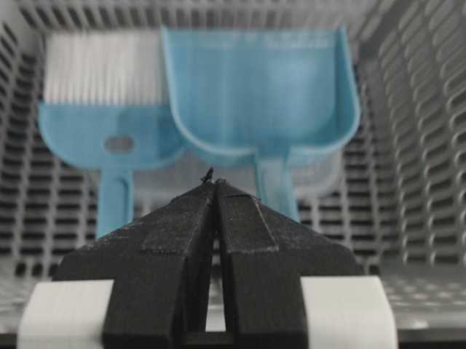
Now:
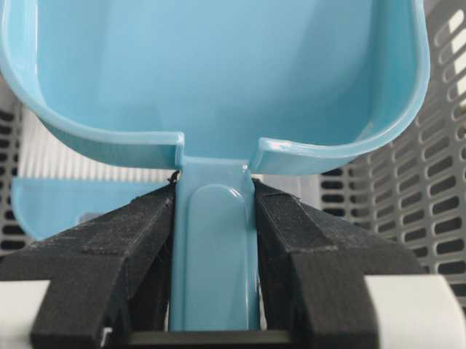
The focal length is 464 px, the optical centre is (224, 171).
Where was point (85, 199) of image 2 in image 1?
[109, 123]
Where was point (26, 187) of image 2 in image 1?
[53, 113]
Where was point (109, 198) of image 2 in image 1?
[132, 121]
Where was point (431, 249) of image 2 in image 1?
[452, 159]
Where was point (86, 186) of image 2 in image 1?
[108, 111]
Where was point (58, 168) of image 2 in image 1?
[82, 92]
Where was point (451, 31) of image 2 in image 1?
out of view
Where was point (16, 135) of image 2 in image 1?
[39, 73]
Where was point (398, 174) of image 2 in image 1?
[418, 93]
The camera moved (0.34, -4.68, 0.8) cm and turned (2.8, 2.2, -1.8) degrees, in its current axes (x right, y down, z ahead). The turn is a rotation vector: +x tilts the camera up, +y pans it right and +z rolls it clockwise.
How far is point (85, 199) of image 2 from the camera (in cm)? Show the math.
Same point in image 1: (109, 123)
Lens distortion: small
Corrected for the turn = (109, 123) rotated by (-2.8, -2.2, 1.8) degrees = (92, 142)
Parallax in y = 142 - 199 = -57 px
Pixels from centre = 142 - 171 = -29 px
Depth = (focal length * move down - pixels from centre * move ahead) / parallax = (464 * (-4.68) - (-29) * 0.8) / (-57) = (-2171.52 - (-23.2)) / (-57) = -2148.32 / (-57) = 37.7 cm
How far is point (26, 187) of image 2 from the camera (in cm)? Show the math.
Same point in image 1: (53, 113)
Lens distortion: small
Corrected for the turn = (53, 113) rotated by (-2.8, -2.2, 1.8) degrees = (35, 130)
Parallax in y = 130 - 187 = -57 px
Pixels from centre = 130 - 171 = -41 px
Depth = (focal length * move down - pixels from centre * move ahead) / parallax = (464 * (-4.68) - (-41) * 0.8) / (-57) = (-2171.52 - (-32.8)) / (-57) = -2138.72 / (-57) = 37.5 cm
